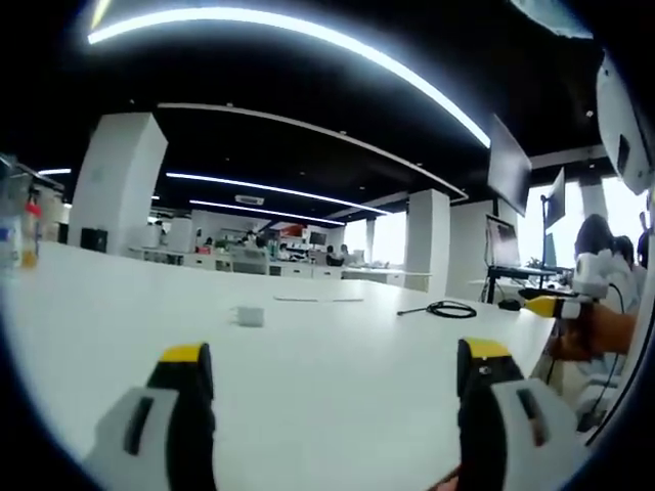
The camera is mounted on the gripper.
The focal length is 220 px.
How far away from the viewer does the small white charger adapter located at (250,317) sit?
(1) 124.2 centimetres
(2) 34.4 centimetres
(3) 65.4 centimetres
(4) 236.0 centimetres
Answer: (2)
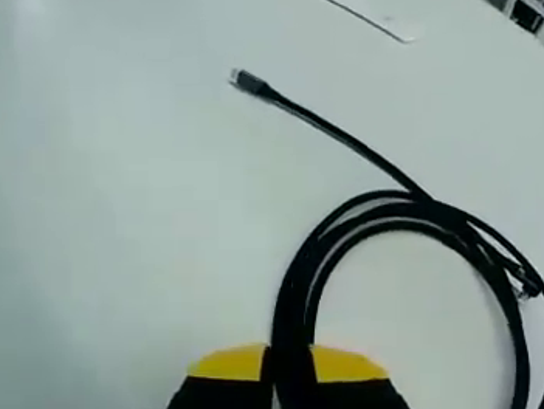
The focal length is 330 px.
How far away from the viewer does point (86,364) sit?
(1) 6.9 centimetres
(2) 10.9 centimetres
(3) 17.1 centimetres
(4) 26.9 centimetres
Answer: (2)
